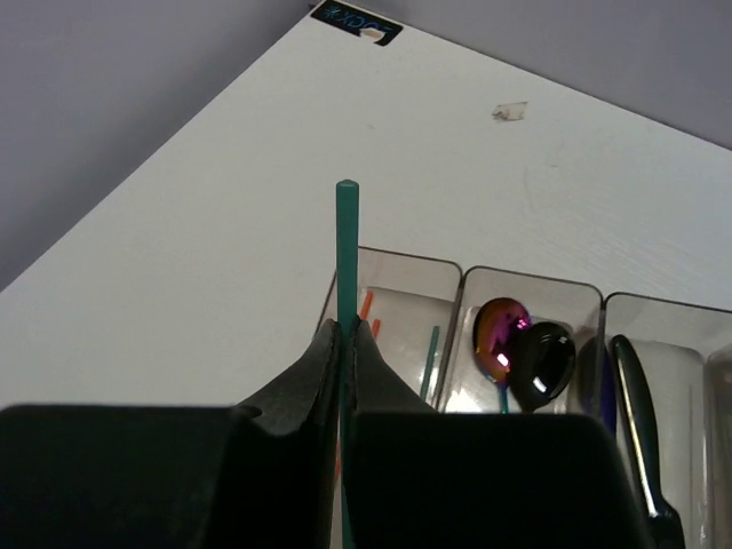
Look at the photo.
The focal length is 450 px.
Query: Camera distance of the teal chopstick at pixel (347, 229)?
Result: The camera is 13.6 cm from the teal chopstick at pixel (347, 229).
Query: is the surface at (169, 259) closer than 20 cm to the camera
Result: Nope
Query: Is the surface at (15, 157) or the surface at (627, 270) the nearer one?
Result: Going with the surface at (627, 270).
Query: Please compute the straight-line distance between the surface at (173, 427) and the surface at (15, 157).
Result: About 46.9 cm.
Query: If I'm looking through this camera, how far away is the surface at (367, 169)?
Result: Roughly 38.9 cm.
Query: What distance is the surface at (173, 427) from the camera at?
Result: Maybe 3.3 cm.
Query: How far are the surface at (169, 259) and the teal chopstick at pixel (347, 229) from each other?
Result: Best guess: 29.6 cm.
